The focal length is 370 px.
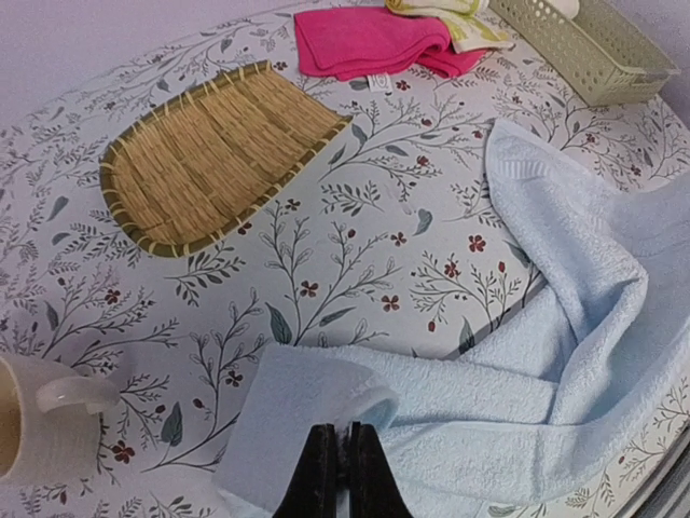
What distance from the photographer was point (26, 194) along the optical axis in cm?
30.4

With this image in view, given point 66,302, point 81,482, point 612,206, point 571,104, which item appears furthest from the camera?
point 571,104

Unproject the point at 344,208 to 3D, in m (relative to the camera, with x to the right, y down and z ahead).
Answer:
(0.003, -0.038, 0.305)

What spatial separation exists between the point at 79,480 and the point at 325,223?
0.973 feet

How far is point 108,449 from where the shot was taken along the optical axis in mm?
214

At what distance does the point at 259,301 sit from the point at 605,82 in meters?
0.475

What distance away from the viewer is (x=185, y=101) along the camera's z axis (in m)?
0.315

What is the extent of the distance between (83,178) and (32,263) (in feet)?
0.336

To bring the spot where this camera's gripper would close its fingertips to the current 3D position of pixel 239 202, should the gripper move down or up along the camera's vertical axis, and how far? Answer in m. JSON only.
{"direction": "up", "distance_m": 0.092}

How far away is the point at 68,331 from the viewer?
0.249 meters

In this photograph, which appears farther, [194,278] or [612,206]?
[612,206]

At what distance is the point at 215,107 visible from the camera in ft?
1.065

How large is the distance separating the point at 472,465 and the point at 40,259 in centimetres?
41.0

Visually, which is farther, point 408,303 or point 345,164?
point 345,164

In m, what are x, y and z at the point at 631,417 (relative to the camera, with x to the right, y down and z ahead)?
(0.192, 0.108, 0.174)

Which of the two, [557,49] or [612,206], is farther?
[557,49]

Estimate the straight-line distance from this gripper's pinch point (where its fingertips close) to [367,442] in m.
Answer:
0.016

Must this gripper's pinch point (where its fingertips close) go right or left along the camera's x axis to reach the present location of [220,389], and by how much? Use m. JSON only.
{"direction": "left", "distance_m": 0.087}

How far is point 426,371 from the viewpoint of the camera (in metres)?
0.231

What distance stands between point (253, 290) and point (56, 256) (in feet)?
0.672

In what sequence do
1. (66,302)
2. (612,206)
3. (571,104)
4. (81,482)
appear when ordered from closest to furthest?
(81,482)
(66,302)
(612,206)
(571,104)

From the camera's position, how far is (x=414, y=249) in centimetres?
29.2

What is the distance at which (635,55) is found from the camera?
415 mm

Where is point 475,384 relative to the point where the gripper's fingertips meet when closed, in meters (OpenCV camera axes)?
(0.092, 0.038, 0.137)

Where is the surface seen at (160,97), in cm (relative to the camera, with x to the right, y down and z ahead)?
(-20.8, -17.9, 36.0)

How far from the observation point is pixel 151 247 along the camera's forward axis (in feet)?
0.803

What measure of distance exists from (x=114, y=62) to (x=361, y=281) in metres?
0.439
